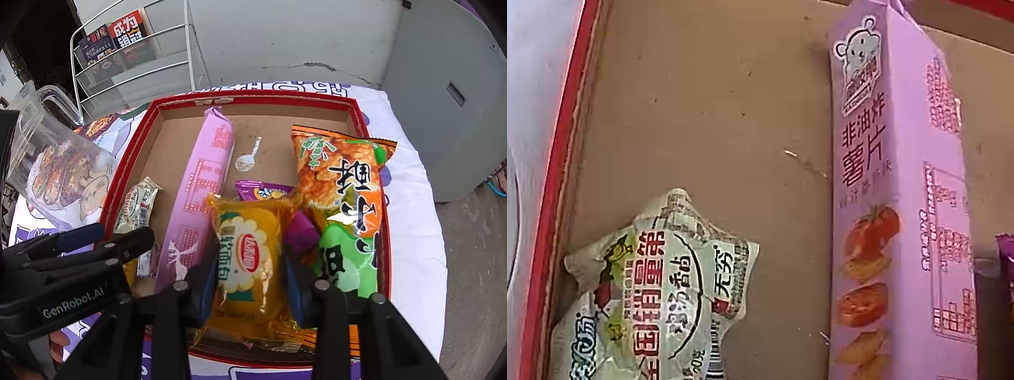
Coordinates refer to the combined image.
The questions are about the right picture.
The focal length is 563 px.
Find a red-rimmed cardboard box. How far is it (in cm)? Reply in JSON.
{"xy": [565, 173], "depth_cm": 14.8}
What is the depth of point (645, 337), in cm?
14.3
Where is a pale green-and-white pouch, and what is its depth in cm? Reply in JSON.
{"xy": [656, 320], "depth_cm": 14.3}
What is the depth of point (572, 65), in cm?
15.1
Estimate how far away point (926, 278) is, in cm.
14.9
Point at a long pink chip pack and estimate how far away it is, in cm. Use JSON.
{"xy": [894, 320], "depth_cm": 14.5}
